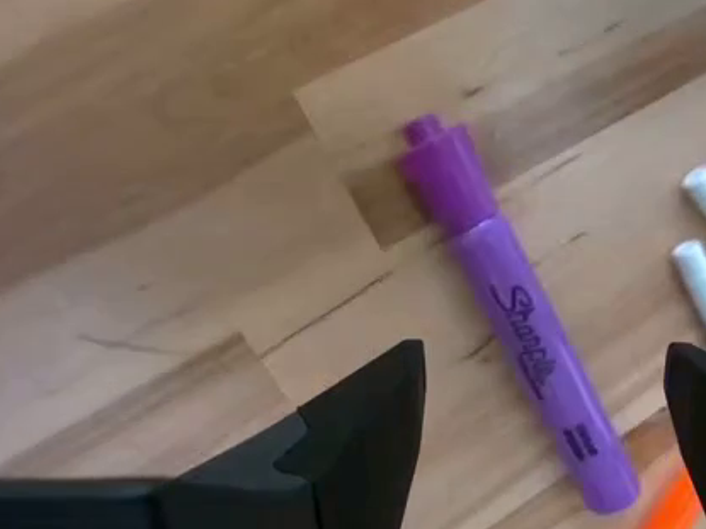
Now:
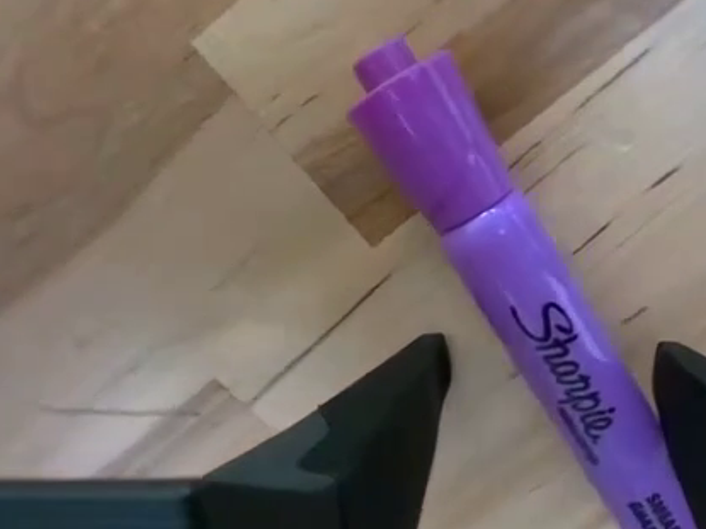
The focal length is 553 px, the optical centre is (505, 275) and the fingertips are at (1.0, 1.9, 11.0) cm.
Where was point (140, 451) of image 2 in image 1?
[159, 386]
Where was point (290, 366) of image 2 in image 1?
[300, 330]
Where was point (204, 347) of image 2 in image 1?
[237, 306]
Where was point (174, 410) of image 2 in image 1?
[198, 353]
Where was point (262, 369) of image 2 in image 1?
[278, 330]
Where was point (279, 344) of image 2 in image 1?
[297, 311]
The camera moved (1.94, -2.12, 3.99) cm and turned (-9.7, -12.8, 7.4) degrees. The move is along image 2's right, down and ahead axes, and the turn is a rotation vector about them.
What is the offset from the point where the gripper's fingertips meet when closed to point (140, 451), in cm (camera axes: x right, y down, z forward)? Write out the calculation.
In image 1: (159, 386)
Lens distortion: small
Without the rotation = (159, 386) rotated by (9.7, 12.8, -7.4) degrees = (326, 315)
Shift in x = 326 − 140 = 186 px
Pixels from centre = 326 − 505 = -179 px
Depth = (focal length × move right − pixels from centre × move ahead) ÷ shift = (553 × 1.94 − (-179) × 3.99) ÷ 186 = (1072.82 − (-714.21)) ÷ 186 = 1787.03 ÷ 186 = 9.6 cm
Right of the camera = (x − centre x) × depth ÷ focal length = (140 − 505) × 9.6 ÷ 553 = -6.3 cm
Down from the camera = (y − centre y) × depth ÷ focal length = (451 − 275) × 9.6 ÷ 553 = 3.1 cm
Offset = (right, down, depth) − fingertips = (-6.3, 3.1, 9.6) − (1.0, 1.9, 11.0) = (-7.3, 1.2, -1.4) cm
Is that point where the fingertips would close? no
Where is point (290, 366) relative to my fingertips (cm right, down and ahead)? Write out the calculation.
In image 1: (300, 330)
Lens distortion: small
Without the rotation = (300, 330) rotated by (9.7, 12.8, -7.4) degrees = (435, 252)
Shift in x = 435 − 290 = 145 px
Pixels from centre = 435 − 505 = -70 px
Depth = (focal length × move right − pixels from centre × move ahead) ÷ shift = (553 × 1.94 − (-70) × 3.99) ÷ 145 = (1072.82 − (-279.3)) ÷ 145 = 1352.12 ÷ 145 = 9.3 cm
Right of the camera = (x − centre x) × depth ÷ focal length = (290 − 505) × 9.3 ÷ 553 = -3.6 cm
Down from the camera = (y − centre y) × depth ÷ focal length = (366 − 275) × 9.3 ÷ 553 = 1.5 cm
Offset = (right, down, depth) − fingertips = (-3.6, 1.5, 9.3) − (1.0, 1.9, 11.0) = (-4.6, -0.4, -1.7) cm
Is that point where the fingertips would close? maybe
